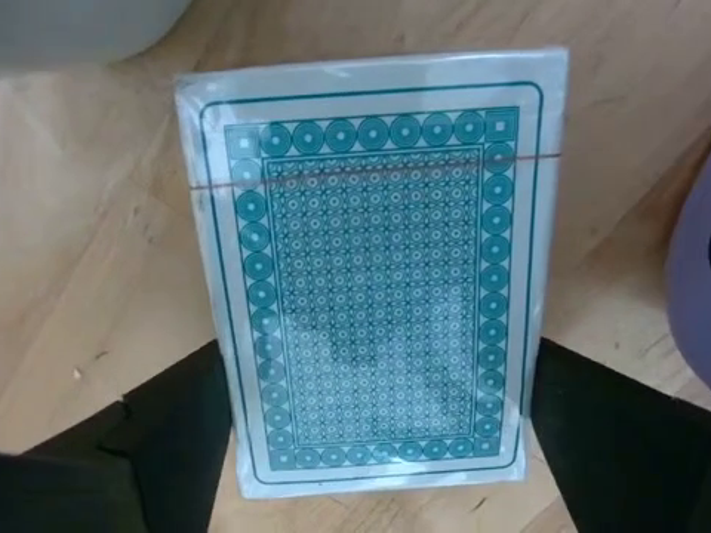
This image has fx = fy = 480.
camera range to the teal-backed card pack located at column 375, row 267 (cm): 8.4
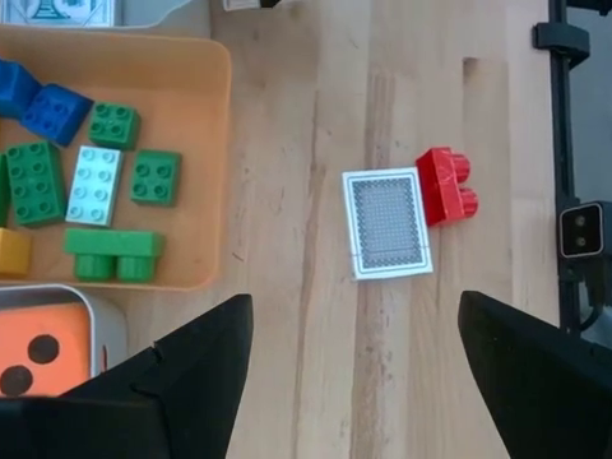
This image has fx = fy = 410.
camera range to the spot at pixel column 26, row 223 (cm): 31.9
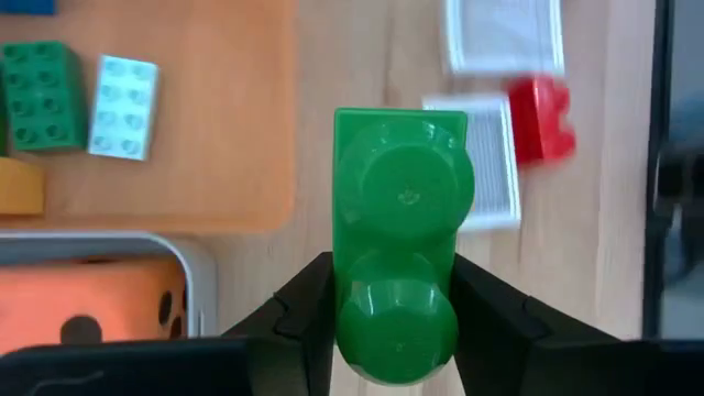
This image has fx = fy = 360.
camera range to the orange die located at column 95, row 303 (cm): 15.1
